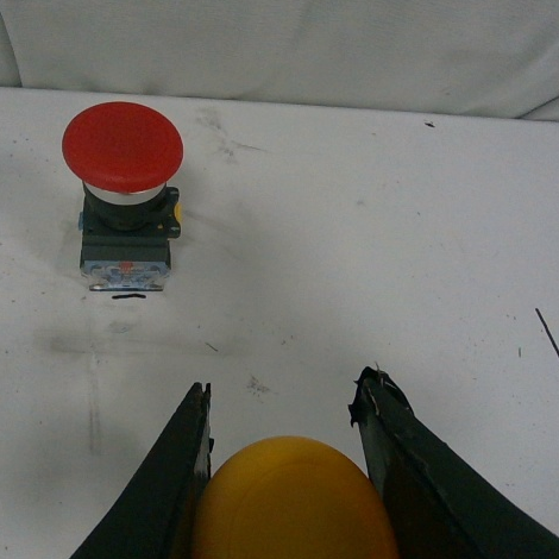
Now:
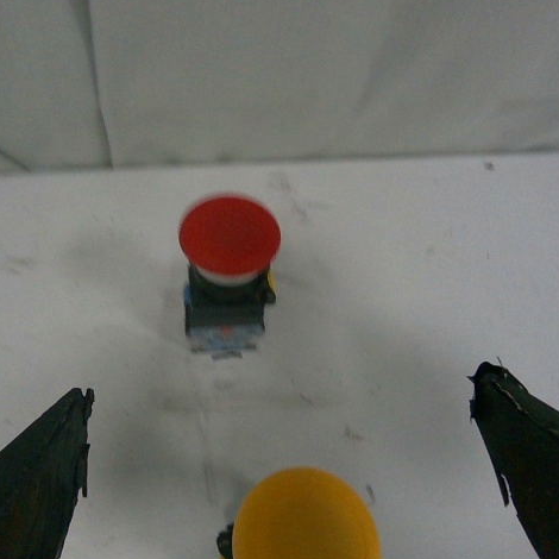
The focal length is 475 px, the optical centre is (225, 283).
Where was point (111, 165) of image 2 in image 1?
[20, 84]
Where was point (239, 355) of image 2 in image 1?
[143, 296]
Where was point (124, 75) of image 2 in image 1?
out of view
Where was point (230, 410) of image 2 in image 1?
[125, 354]
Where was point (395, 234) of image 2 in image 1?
[326, 184]
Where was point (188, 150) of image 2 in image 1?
[108, 73]
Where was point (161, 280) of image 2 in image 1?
[63, 211]
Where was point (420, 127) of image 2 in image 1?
[361, 72]
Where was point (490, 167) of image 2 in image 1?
[430, 126]
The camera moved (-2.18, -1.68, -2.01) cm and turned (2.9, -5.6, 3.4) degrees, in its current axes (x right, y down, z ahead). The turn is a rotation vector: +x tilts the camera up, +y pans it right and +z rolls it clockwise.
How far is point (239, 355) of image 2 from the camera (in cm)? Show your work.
Same point in image 1: (143, 296)
Lens distortion: small
With the camera's turn undone = (143, 296) rotated by (-2.9, 5.6, -3.4) degrees = (192, 323)
Disparity in x = 192 - 239 = -47 px
Pixels from centre = 192 - 225 = -33 px
Depth = (focal length · move right - pixels from centre · move ahead) / disparity = (475 · (-2.18) - (-33) · (-2.01)) / (-47) = (-1035.5 - 66.33) / (-47) = -1101.83 / (-47) = 23.4 cm
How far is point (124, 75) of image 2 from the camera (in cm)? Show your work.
Same point in image 1: out of view, so can't triangulate
Depth by eye ≈ 22.6 cm
